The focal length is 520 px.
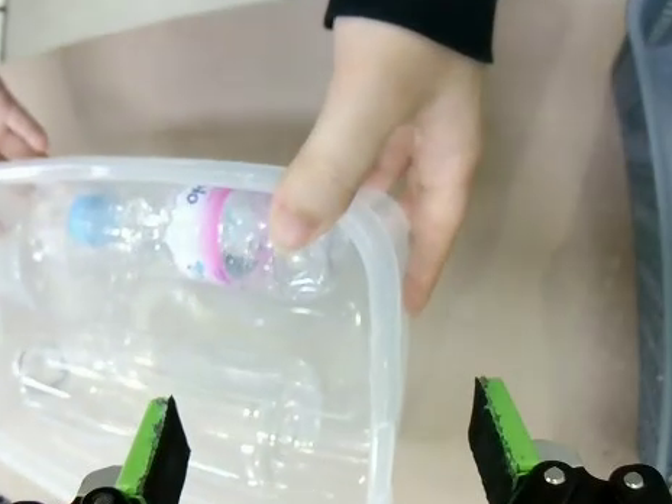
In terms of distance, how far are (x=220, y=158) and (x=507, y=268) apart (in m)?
0.223

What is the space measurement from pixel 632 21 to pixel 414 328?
24.7cm

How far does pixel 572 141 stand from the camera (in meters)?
0.303

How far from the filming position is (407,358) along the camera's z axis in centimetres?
37.1

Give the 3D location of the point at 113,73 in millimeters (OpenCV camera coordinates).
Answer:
(-191, -158, 415)

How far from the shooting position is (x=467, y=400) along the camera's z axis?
0.357 m

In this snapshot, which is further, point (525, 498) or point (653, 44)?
point (653, 44)

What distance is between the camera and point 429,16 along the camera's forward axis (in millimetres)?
185

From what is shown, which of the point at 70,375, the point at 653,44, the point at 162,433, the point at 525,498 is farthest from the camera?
the point at 70,375

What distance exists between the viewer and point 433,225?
0.225m

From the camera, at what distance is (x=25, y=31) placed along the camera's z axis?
62.05 inches

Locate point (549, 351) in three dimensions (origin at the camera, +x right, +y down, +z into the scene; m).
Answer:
(0.144, 0.065, 0.331)

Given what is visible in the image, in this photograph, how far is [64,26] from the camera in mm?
1510

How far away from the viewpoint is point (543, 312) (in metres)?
0.328

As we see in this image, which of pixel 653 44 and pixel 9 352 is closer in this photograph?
pixel 653 44

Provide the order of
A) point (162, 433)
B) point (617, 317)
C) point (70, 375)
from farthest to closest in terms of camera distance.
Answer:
point (70, 375), point (617, 317), point (162, 433)

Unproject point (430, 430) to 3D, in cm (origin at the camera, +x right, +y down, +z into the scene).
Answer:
(7.1, 13.1, 37.1)

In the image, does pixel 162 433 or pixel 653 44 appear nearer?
pixel 162 433

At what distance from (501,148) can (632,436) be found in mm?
221

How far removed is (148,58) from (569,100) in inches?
12.68

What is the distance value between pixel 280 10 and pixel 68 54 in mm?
226

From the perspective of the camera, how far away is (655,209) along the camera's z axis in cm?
19.7

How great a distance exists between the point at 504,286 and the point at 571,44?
0.162m
